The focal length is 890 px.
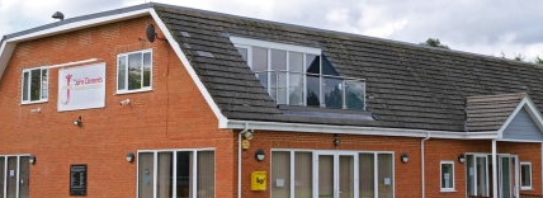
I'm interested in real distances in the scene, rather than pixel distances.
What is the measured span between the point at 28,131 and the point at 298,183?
371 inches

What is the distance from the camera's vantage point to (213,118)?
20627 millimetres

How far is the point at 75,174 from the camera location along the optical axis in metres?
24.7

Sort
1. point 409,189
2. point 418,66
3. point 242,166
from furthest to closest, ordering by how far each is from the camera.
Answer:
point 418,66 > point 409,189 > point 242,166

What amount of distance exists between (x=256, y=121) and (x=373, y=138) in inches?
170

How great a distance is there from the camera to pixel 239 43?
22895 millimetres

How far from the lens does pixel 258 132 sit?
20.6 m

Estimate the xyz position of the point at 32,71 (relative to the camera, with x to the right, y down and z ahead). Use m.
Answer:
(-7.04, -0.80, 26.54)

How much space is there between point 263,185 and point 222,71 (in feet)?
9.67

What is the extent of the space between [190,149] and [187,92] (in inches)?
54.0

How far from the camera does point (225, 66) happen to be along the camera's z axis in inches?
847

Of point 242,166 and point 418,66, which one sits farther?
point 418,66

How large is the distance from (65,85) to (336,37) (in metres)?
8.03

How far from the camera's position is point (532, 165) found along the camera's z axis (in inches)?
1125

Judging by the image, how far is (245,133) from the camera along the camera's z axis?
66.0 ft

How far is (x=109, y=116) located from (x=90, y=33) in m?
2.46

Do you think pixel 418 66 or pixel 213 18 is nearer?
pixel 213 18

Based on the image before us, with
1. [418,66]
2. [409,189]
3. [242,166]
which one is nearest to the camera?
[242,166]

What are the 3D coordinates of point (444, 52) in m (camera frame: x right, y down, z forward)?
(6.11, -1.64, 31.22)

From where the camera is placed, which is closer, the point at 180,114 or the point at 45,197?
the point at 180,114

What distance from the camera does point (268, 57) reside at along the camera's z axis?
23281 mm

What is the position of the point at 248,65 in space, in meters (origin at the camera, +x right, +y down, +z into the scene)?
(-0.59, -0.84, 22.42)

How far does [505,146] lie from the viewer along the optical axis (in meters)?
27.7
